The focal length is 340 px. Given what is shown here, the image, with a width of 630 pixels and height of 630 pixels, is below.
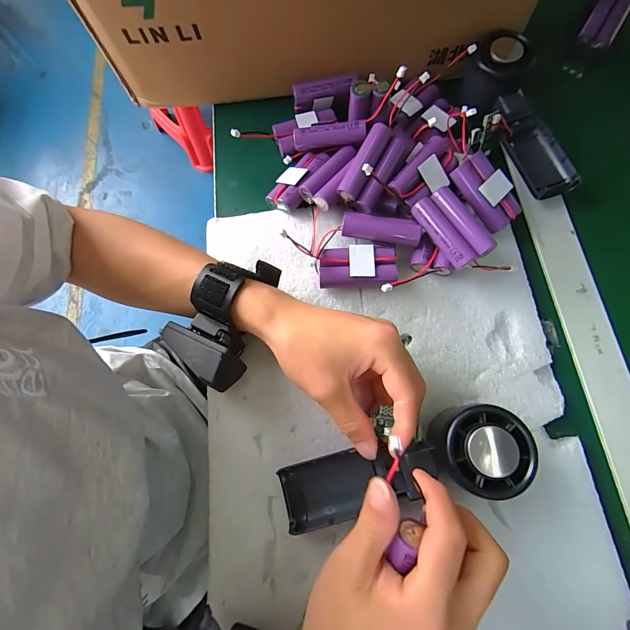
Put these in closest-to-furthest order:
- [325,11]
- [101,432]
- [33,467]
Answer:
[33,467]
[101,432]
[325,11]

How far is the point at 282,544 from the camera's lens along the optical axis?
242 mm

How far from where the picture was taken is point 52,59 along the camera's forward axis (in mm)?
1383

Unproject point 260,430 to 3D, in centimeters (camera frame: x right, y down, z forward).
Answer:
(-4.2, 8.9, 26.3)

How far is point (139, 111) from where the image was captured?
4.041 feet

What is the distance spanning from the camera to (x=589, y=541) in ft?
0.787

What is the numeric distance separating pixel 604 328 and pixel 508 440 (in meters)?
0.166

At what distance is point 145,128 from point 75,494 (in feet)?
4.570

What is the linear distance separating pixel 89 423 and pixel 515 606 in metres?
0.330

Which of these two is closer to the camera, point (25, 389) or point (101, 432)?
point (25, 389)

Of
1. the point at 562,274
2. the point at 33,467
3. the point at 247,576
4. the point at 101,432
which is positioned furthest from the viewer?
the point at 562,274

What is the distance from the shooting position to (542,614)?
0.226 m

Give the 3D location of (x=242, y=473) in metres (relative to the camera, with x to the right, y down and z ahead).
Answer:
(-0.054, 0.119, 0.255)

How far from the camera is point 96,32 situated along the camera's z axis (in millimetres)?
302

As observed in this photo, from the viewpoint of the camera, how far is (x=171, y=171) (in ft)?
4.415

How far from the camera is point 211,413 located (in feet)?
0.888

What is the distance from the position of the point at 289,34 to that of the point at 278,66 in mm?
55

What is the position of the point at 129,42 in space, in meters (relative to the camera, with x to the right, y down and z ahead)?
(-0.169, -0.247, 0.308)

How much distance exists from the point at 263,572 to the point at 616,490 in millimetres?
271

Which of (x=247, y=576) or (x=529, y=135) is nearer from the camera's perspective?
(x=247, y=576)

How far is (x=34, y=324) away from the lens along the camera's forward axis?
264 millimetres

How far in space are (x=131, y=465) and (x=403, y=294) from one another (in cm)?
26.8

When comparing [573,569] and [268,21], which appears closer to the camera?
[573,569]
